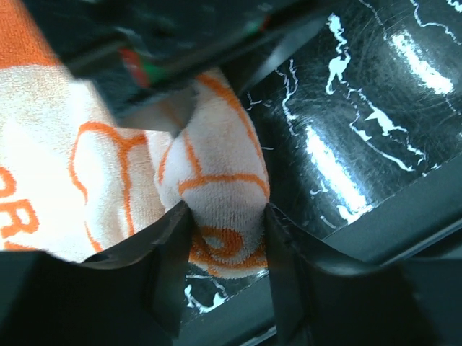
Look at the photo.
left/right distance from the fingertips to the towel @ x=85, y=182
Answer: 3.3 in to the left
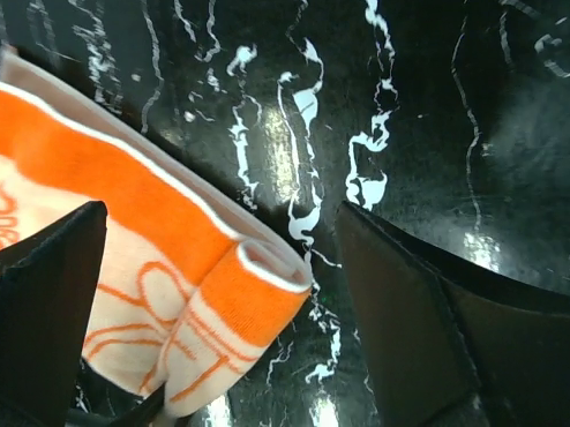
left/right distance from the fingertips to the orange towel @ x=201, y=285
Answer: 0.5 in to the left
